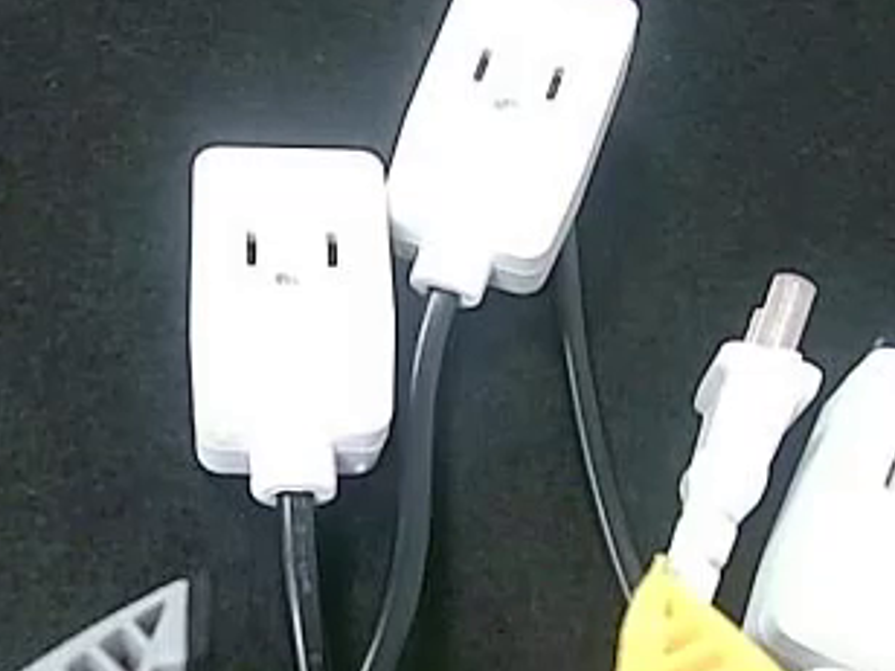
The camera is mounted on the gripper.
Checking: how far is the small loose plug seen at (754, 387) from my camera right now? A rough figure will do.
19cm
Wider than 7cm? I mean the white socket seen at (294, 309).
Nope
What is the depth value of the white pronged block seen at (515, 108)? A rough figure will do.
21cm
